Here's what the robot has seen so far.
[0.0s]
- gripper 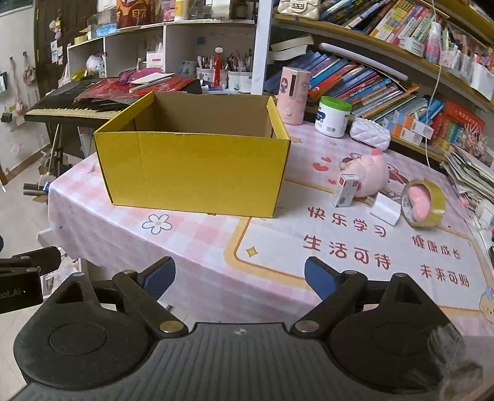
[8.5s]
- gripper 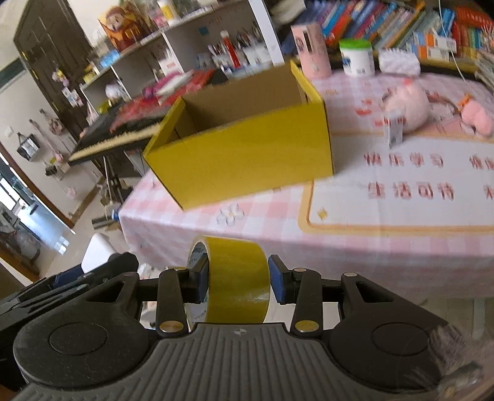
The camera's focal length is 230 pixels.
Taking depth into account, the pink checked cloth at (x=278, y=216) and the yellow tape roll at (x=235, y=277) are 186 millimetres apart.
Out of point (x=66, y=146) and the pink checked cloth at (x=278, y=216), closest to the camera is the pink checked cloth at (x=278, y=216).
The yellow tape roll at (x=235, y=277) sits 118 millimetres from the camera.
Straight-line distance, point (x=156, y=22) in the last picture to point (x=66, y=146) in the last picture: 1975 millimetres.
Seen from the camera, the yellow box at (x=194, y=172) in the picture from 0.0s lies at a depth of 268 millimetres.
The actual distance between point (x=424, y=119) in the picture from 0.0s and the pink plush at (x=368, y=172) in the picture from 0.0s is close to 536 millimetres.
